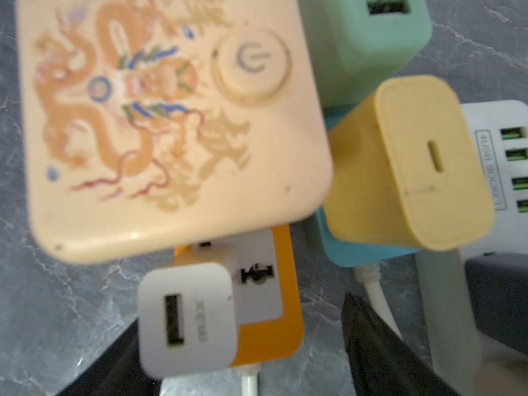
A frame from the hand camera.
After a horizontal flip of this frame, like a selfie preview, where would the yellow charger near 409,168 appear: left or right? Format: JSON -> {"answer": "left"}
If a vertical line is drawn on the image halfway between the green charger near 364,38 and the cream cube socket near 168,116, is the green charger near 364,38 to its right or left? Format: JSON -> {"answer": "right"}
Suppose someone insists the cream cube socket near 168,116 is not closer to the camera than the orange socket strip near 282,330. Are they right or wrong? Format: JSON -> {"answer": "wrong"}
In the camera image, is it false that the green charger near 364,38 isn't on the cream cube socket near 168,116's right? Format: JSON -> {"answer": "yes"}
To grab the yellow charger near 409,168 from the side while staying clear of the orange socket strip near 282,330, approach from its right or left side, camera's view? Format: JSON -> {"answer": "right"}
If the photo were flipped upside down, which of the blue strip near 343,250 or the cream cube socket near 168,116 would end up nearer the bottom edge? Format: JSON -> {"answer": "the cream cube socket"}
